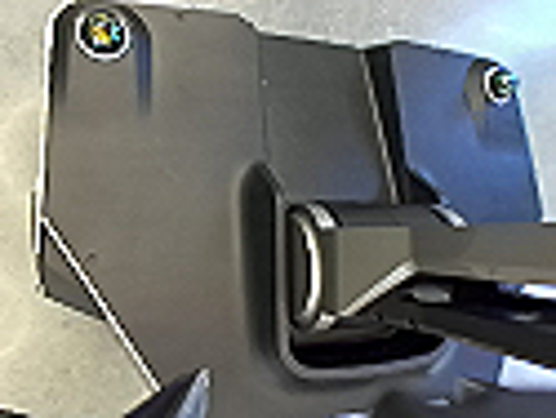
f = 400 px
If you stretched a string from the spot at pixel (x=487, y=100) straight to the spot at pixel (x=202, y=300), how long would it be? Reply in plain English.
Between the spot at pixel (x=487, y=100) and the spot at pixel (x=202, y=300), the distance is 503 millimetres.

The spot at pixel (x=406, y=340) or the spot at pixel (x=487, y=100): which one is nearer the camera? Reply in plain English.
Looking at the spot at pixel (x=406, y=340) and the spot at pixel (x=487, y=100), the camera sits closer to the spot at pixel (x=406, y=340).

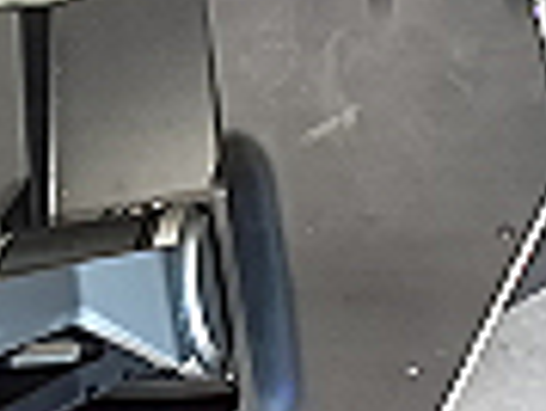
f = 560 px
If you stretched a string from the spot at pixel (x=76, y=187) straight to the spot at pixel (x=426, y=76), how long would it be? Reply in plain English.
Between the spot at pixel (x=76, y=187) and the spot at pixel (x=426, y=76), the distance is 317 millimetres.

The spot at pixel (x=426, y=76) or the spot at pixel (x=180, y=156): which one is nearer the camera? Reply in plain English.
Looking at the spot at pixel (x=426, y=76) and the spot at pixel (x=180, y=156), the camera sits closer to the spot at pixel (x=426, y=76).

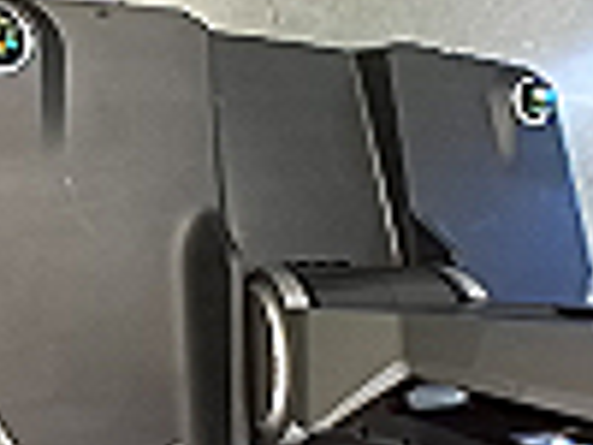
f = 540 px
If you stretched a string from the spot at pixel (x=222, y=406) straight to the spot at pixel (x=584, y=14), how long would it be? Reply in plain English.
Between the spot at pixel (x=222, y=406) and the spot at pixel (x=584, y=14), the distance is 1120 millimetres.

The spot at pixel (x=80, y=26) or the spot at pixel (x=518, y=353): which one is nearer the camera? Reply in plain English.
Looking at the spot at pixel (x=80, y=26) and the spot at pixel (x=518, y=353), the camera sits closer to the spot at pixel (x=518, y=353).

